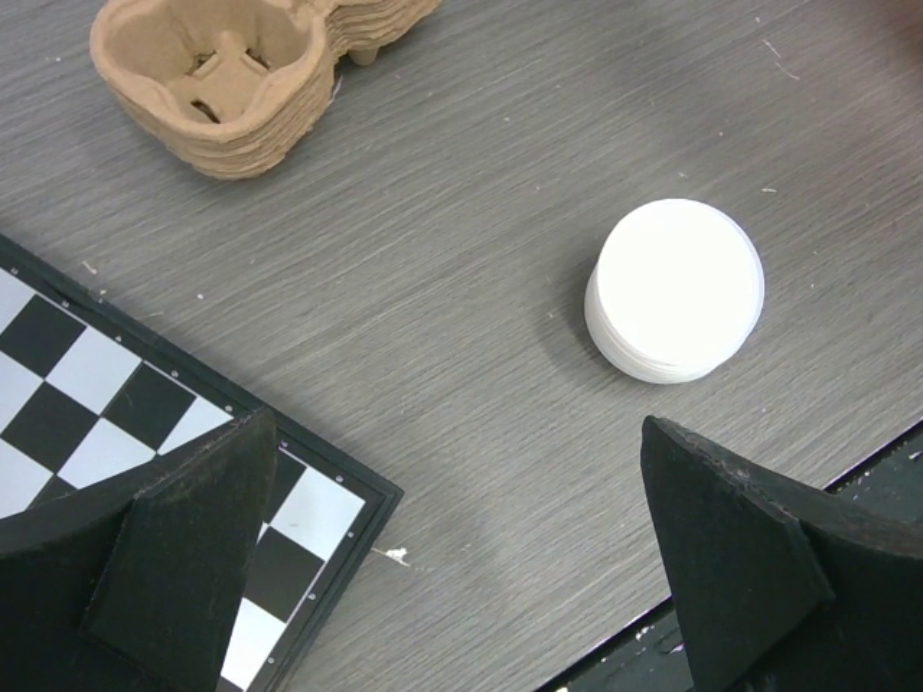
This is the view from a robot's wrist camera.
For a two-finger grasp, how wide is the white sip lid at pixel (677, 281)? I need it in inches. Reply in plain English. For the white sip lid at pixel (677, 281), the width is 3.5 inches.
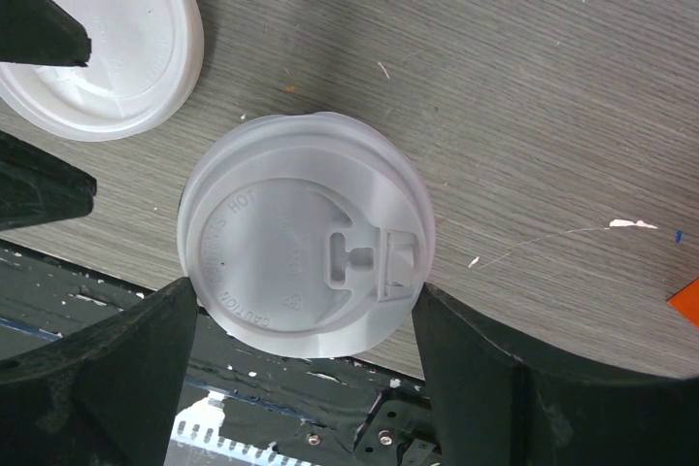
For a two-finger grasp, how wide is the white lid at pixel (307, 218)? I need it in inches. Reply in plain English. For the white lid at pixel (307, 218), the width is 3.3 inches.
